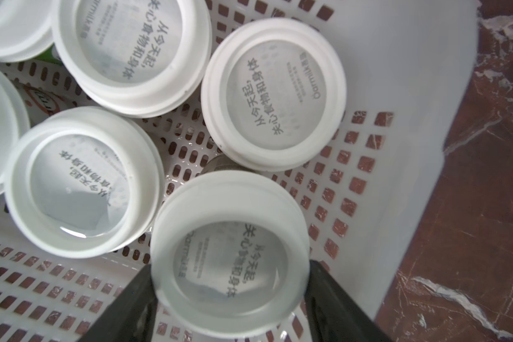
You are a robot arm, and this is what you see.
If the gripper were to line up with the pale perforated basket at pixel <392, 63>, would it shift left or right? right
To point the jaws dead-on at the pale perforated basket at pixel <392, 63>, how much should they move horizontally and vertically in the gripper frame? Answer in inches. 2.8 inches right, 3.1 inches up
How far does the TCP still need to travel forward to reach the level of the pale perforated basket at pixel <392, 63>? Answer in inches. 1.6 inches
